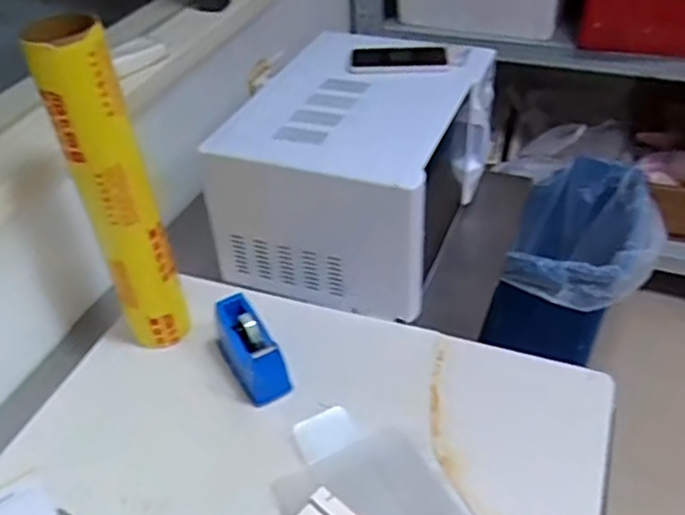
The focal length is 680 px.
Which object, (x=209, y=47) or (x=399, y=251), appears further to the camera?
(x=209, y=47)

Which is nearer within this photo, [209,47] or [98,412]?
[98,412]

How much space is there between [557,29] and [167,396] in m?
1.298

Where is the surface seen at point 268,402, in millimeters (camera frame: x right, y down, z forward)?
(-98, 192, 894)

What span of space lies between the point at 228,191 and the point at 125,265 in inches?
7.17

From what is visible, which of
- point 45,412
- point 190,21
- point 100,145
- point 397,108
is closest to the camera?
point 100,145

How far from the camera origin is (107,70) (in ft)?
2.404

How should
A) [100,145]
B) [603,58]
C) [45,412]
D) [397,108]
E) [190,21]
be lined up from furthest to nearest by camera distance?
[603,58], [190,21], [397,108], [45,412], [100,145]

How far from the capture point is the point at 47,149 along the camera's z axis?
98.2cm

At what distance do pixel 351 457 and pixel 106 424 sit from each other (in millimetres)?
337

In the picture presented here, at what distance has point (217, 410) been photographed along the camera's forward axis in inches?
35.38

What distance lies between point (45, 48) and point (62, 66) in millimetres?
24

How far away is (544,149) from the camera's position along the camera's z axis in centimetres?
195.1

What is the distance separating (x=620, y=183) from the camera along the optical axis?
1716 millimetres

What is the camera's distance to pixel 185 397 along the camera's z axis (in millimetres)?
919

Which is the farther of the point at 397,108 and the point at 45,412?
the point at 397,108

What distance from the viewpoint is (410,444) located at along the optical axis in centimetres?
81.7

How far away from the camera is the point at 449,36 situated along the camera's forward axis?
1809 mm

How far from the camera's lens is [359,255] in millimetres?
971

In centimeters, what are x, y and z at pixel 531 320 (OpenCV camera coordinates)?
(44.6, 14.9, 159.7)

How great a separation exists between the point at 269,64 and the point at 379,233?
702 millimetres

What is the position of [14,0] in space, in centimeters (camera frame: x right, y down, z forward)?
(-74.7, -58.5, 153.7)

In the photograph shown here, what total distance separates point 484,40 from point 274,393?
1.253m
